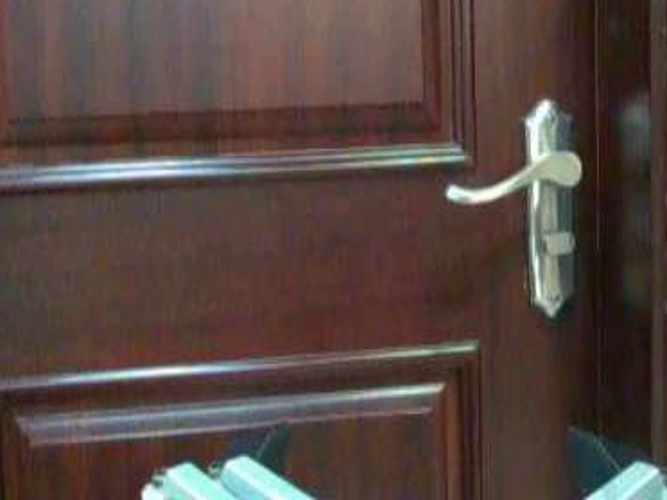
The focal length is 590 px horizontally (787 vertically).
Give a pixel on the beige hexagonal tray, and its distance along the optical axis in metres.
I can't find the beige hexagonal tray in this picture.
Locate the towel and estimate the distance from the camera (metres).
I can't find the towel in this picture.
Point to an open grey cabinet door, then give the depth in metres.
This photo doesn't show any open grey cabinet door.
Locate the dark wooden door with one point.
[230, 171]
